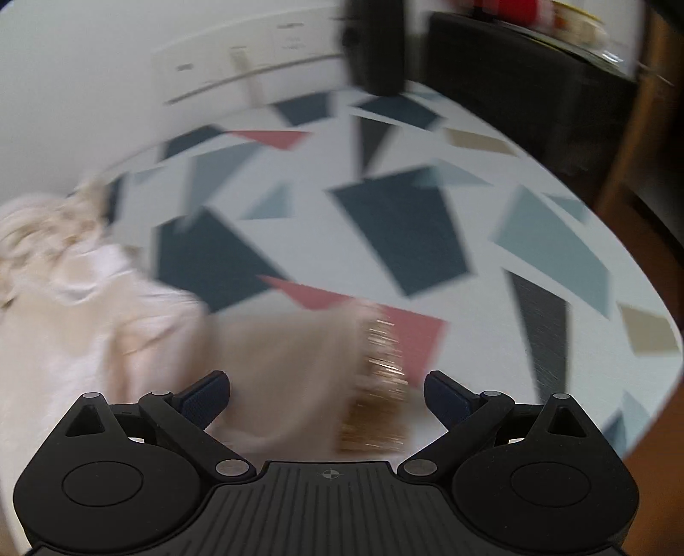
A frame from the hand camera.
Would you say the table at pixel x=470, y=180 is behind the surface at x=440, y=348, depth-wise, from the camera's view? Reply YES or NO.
YES
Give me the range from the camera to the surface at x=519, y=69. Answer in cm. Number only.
28.0
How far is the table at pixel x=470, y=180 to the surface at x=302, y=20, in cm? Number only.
35.5
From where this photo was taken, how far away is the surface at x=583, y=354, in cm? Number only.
17.2
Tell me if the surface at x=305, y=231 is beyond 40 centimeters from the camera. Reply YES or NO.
NO
